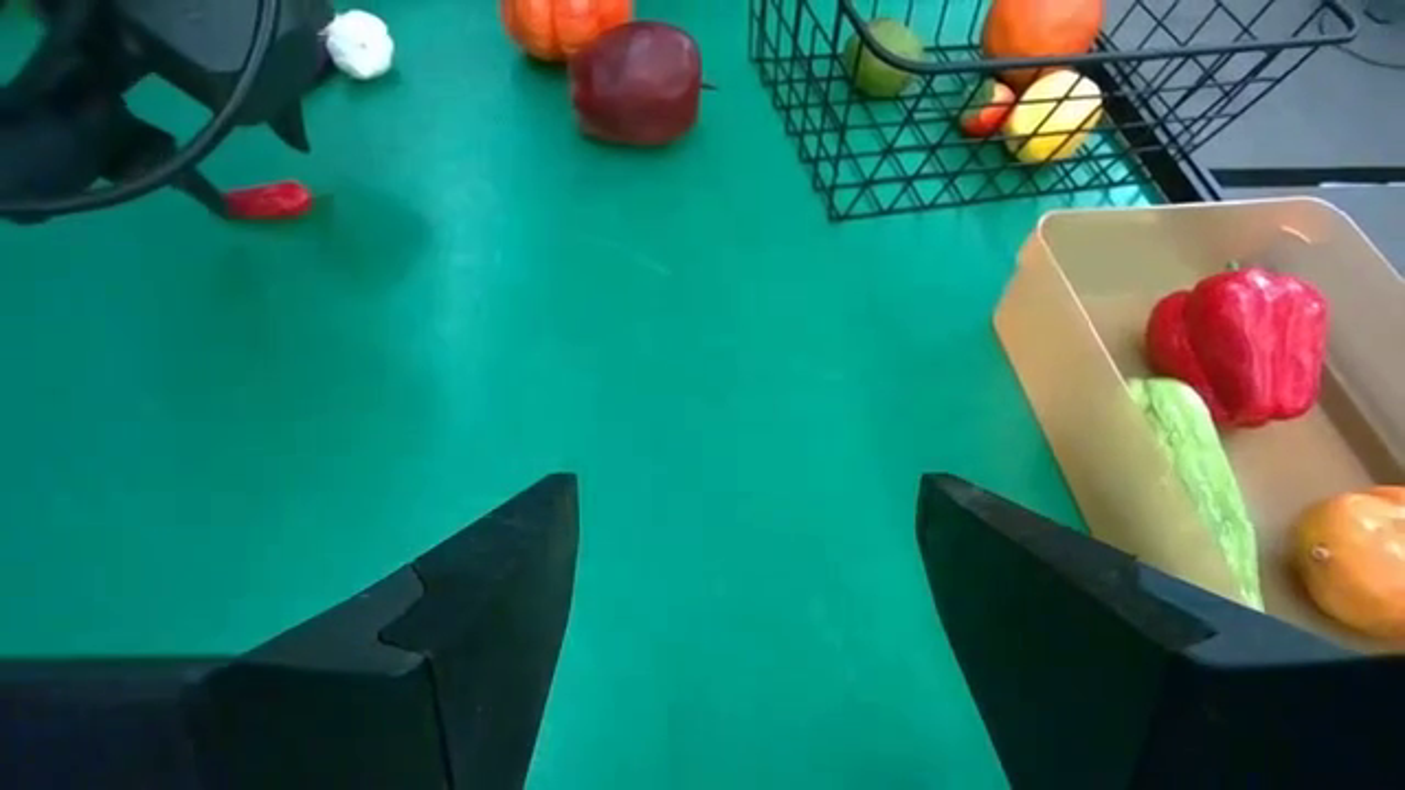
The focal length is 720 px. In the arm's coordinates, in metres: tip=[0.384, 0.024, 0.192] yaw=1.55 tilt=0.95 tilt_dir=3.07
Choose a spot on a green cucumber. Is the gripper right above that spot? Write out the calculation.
Green cucumber: pixel (1173, 407)
Where the gripper would land: (684, 723)
Offset right in the picture ≈ 0.215 m
Offset up in the picture ≈ 0.127 m
Picture right, in the arm's axes = (cos(yaw), sin(yaw)) = (cos(1.55), sin(1.55)) = (0.021, 1.000)
Picture up, in the arm's axes = (-sin(yaw), cos(yaw)) = (-1.000, 0.021)
Move = offset right × picture right + offset up × picture up = 0.215 × (0.021, 1.000) + 0.127 × (-1.000, 0.021) = (-0.122, 0.218) m
New position = tip + move = (0.384, 0.024) + (-0.122, 0.218) = (0.262, 0.242) m
Distance to move = √((-0.122)² + 0.218²) = 0.250 m
Lined up (within 0.02 m)? 0.250 ≥ 0.02, so no
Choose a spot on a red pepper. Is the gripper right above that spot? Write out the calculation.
Red pepper: pixel (1237, 330)
Where the gripper would land: (684, 723)
Offset right in the picture ≈ 0.257 m
Offset up in the picture ≈ 0.166 m
Picture right, in the arm's axes = (cos(yaw), sin(yaw)) = (cos(1.55), sin(1.55)) = (0.021, 1.000)
Picture up, in the arm's axes = (-sin(yaw), cos(yaw)) = (-1.000, 0.021)
Move = offset right × picture right + offset up × picture up = 0.257 × (0.021, 1.000) + 0.166 × (-1.000, 0.021) = (-0.161, 0.260) m
New position = tip + move = (0.384, 0.024) + (-0.161, 0.260) = (0.223, 0.284) m
Distance to move = √((-0.161)² + 0.260²) = 0.306 m
Lined up (within 0.02 m)? 0.306 ≥ 0.02, so no
